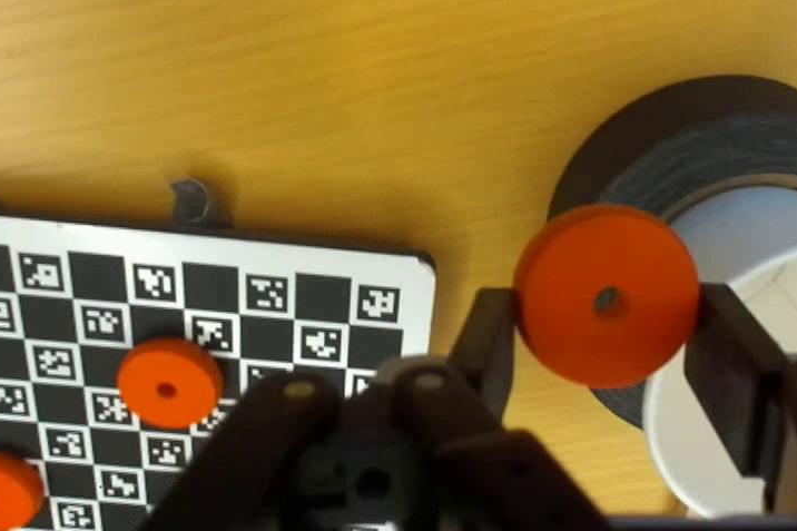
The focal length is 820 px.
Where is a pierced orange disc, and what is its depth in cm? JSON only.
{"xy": [604, 278], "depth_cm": 16.1}
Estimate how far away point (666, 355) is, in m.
0.164
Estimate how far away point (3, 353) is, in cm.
30.6
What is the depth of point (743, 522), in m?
0.097
